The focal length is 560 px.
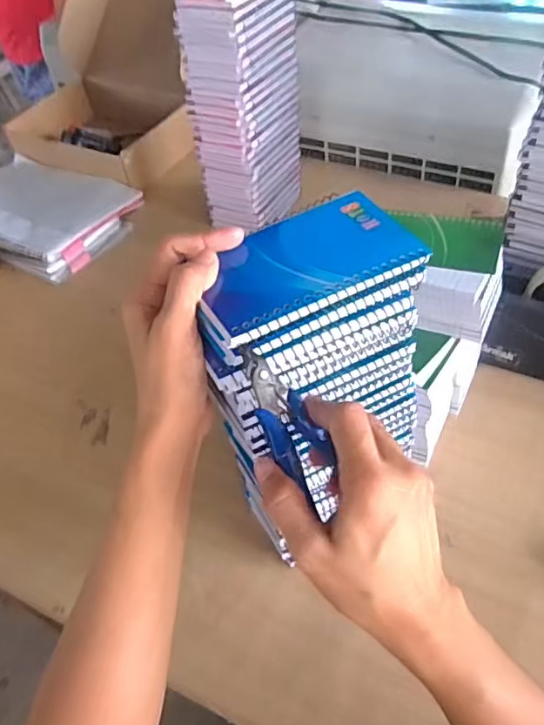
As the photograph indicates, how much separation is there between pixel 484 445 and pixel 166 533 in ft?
1.317

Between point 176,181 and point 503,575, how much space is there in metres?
0.895

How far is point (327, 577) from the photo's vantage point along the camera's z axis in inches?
9.94

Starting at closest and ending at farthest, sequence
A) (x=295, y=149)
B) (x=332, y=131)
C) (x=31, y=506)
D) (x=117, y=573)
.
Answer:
(x=117, y=573), (x=31, y=506), (x=295, y=149), (x=332, y=131)

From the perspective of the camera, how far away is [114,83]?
51.35 inches

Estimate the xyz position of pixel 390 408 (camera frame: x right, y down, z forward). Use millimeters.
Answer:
(90, 38, 412)

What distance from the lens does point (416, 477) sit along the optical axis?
26.3 cm

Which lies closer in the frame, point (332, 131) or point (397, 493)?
point (397, 493)

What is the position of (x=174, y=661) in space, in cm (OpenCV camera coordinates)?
(-8.3, 25.9, 44.5)

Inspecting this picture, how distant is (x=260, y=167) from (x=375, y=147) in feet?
0.900

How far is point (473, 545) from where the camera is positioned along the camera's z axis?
0.492m

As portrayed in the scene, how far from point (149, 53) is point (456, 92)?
2.243 ft

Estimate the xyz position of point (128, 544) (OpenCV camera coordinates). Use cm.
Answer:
(-8.1, 10.6, 30.8)

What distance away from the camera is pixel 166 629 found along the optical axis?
1.038ft

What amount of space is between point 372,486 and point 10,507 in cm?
49.1

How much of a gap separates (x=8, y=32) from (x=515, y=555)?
2.023m

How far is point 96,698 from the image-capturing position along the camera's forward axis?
281mm

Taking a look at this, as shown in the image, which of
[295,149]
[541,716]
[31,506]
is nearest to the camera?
[541,716]

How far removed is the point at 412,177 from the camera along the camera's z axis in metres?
1.010

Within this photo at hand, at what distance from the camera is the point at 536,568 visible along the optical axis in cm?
47.0

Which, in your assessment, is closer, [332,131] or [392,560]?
[392,560]

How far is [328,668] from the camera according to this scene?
42.9 centimetres

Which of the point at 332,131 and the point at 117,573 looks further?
the point at 332,131
